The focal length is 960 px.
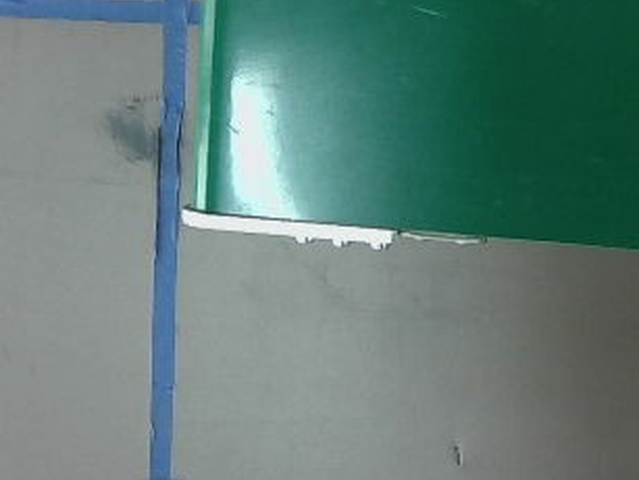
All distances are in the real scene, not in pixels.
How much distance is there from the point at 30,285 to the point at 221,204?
14.1 cm

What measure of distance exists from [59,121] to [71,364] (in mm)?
114

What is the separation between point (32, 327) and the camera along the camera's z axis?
0.464 metres

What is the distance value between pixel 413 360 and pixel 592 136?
0.487 ft

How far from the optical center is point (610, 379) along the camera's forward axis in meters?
0.429

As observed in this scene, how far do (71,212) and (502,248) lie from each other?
19.5cm

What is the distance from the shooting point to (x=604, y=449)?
43.7 centimetres

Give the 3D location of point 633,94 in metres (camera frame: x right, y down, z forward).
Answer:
(0.112, -0.052, 0.333)

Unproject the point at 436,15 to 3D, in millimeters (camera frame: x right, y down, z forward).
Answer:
(41, -80, 337)

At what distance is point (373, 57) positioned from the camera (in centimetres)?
34.3

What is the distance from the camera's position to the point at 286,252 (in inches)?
17.24

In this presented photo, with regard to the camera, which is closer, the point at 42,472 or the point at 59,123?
the point at 59,123

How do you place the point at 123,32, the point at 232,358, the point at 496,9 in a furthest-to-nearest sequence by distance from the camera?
1. the point at 232,358
2. the point at 123,32
3. the point at 496,9

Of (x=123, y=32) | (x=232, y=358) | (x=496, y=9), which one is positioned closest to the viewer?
(x=496, y=9)

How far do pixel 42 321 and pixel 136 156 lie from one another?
90 millimetres

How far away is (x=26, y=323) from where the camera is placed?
465 millimetres

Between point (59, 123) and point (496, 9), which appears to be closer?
point (496, 9)

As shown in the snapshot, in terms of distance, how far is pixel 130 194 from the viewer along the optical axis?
0.443 metres

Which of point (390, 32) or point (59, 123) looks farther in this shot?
point (59, 123)

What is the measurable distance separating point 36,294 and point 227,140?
154 mm

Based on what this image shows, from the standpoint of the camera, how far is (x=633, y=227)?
1.122 ft

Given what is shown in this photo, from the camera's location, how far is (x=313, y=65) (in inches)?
13.65

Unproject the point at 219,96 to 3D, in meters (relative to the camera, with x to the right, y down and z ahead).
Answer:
(-0.037, -0.053, 0.354)
